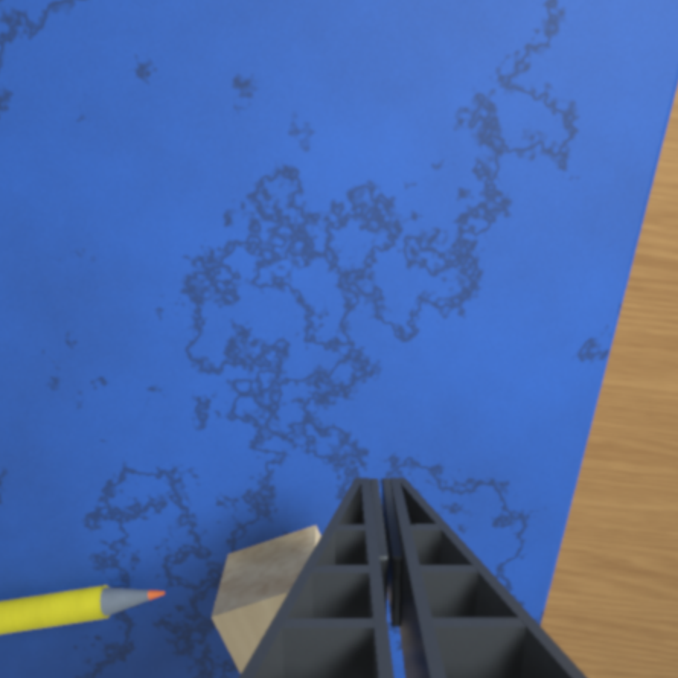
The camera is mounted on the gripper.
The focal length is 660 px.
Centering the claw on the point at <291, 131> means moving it twenty-two millimetres to the left and eighty-eight millimetres up.
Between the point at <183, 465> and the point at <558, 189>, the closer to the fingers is the point at <183, 465>.
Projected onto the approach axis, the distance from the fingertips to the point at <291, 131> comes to forty-three millimetres.
